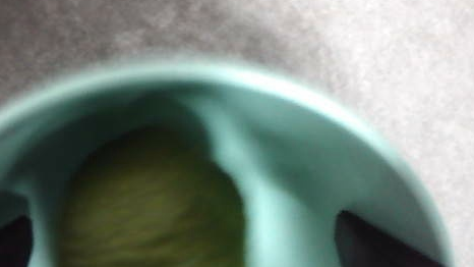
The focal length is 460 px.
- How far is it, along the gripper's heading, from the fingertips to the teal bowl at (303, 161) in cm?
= 1.5
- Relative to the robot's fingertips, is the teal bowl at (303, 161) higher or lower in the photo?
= higher
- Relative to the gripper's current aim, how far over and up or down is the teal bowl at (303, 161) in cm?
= 3.3 to the right, 1.2 up
